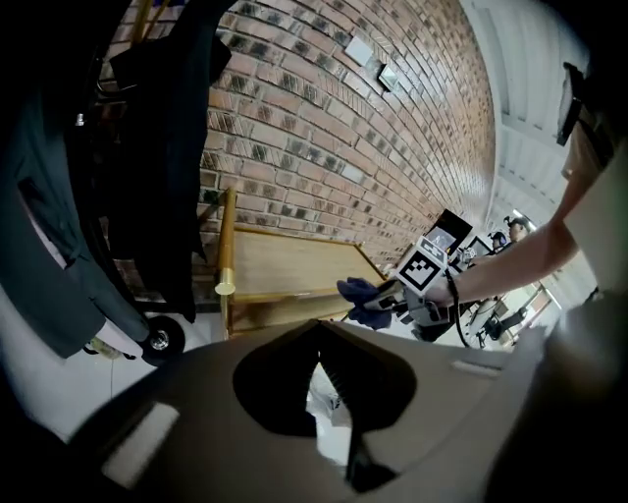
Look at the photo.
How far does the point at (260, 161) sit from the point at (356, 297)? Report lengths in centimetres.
About 49.0 cm.

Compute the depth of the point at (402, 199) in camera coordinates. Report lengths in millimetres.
848 mm from the camera.

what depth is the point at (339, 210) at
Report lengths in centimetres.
It's about 70.5 cm away.

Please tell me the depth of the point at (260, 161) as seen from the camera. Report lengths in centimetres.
It's about 42.3 cm away.

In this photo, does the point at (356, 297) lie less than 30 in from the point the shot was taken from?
yep

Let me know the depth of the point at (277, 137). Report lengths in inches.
I'd say 15.4 in.

